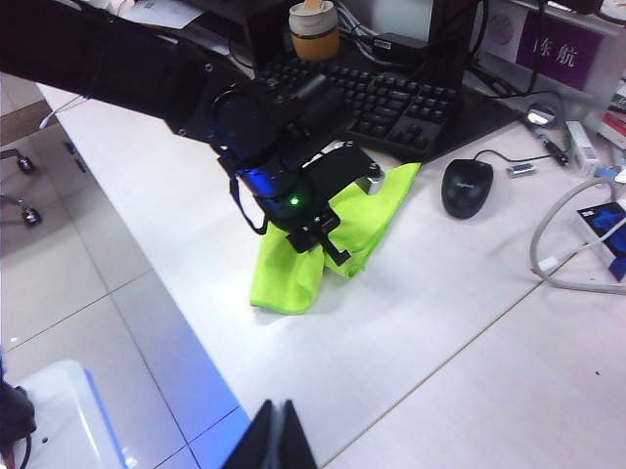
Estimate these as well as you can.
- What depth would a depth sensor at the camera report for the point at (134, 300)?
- That's 1.529 metres.
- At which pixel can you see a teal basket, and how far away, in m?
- No teal basket in view, so I can't say.
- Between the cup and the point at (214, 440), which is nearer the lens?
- That's the cup.
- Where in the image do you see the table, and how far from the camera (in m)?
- (440, 323), 0.483 metres
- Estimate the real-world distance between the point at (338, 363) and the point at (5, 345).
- The distance is about 1.470 metres.
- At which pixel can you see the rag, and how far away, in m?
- (285, 278), 0.512 metres
